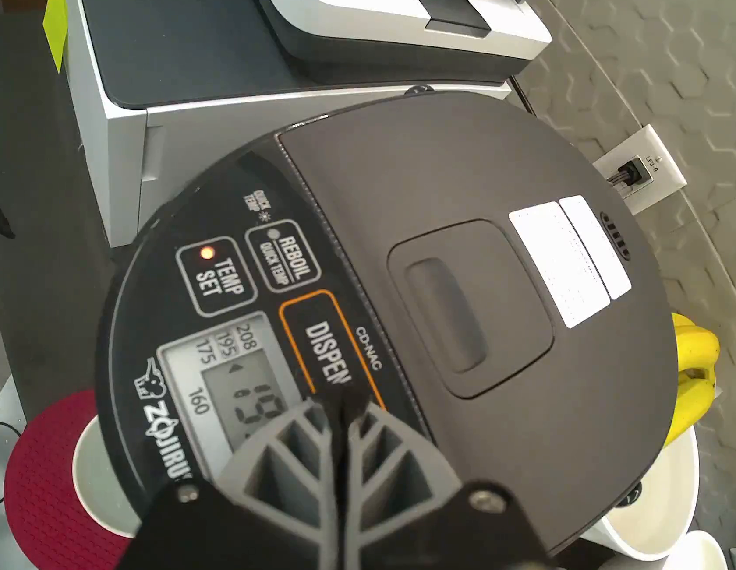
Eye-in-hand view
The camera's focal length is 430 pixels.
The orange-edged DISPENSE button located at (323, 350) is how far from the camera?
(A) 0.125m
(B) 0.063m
(A)
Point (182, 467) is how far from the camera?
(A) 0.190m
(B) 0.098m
(B)
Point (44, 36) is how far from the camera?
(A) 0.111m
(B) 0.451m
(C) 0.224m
(B)
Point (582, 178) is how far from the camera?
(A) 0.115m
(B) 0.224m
(B)
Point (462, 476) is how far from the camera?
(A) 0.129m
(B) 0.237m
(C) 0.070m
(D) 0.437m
(A)
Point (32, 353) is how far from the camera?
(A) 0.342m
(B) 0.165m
(A)
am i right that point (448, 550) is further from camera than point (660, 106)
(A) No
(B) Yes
(A)
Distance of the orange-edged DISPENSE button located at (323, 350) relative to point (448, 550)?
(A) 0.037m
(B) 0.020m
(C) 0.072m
(C)
